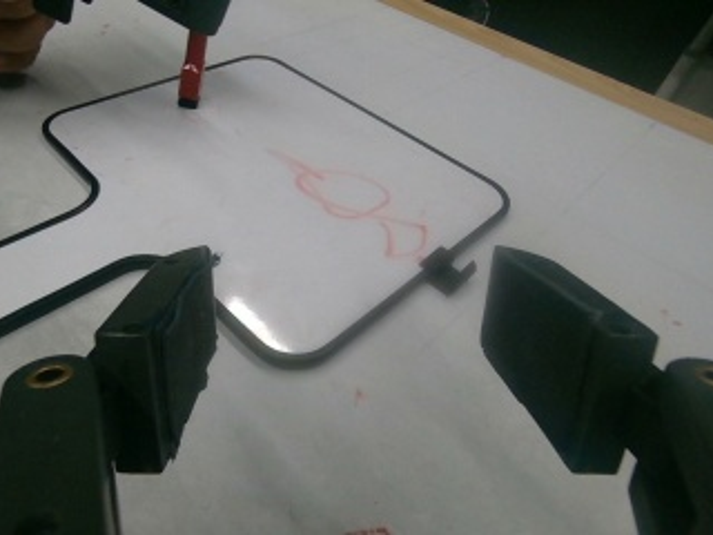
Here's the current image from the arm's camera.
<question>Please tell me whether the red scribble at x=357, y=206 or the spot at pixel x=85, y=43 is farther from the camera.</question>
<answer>the spot at pixel x=85, y=43</answer>
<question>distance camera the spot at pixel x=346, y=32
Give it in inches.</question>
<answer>15.2 inches</answer>
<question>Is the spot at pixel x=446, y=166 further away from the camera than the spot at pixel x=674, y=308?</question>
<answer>yes</answer>
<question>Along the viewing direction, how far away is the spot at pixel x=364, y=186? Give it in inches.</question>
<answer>9.6 inches</answer>
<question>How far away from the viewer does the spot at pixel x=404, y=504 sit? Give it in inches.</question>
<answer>5.7 inches</answer>
